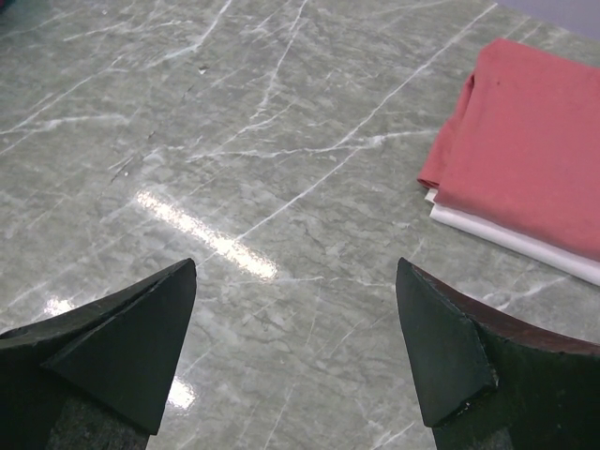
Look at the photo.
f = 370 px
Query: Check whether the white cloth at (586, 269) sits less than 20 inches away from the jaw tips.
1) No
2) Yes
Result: 2
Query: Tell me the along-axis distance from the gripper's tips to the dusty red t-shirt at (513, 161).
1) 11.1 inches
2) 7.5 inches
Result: 2
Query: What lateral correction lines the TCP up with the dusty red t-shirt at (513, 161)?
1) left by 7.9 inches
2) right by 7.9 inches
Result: 2
